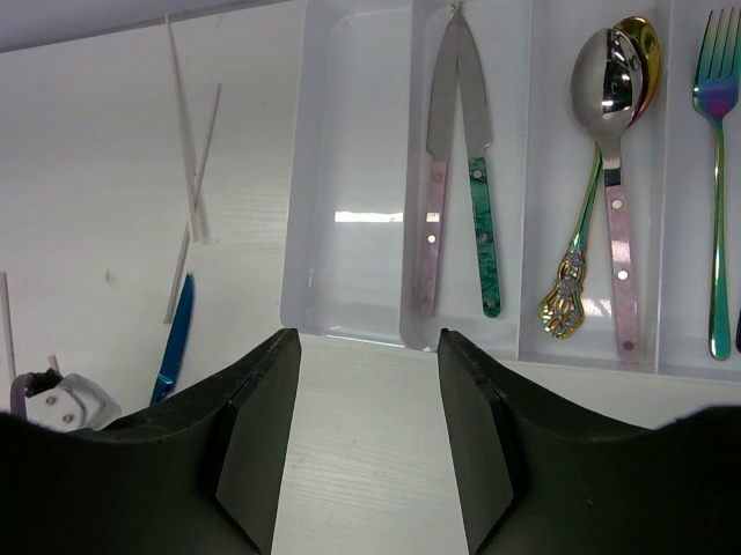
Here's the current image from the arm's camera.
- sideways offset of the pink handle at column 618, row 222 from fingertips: 16.3 cm right
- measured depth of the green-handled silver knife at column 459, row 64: 34.2 cm
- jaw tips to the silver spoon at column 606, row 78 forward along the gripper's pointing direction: 19.7 cm
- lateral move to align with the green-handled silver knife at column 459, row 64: 6.8 cm right
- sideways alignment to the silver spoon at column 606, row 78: 14.8 cm right
